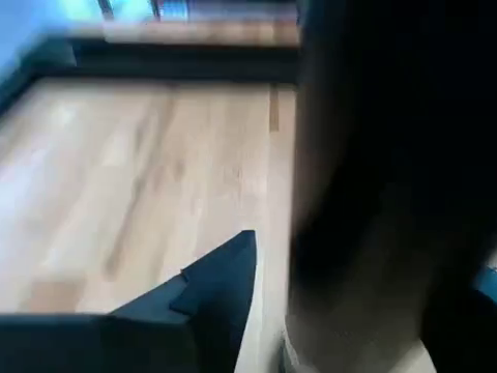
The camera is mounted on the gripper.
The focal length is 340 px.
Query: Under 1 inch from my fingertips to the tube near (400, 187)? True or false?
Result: False.
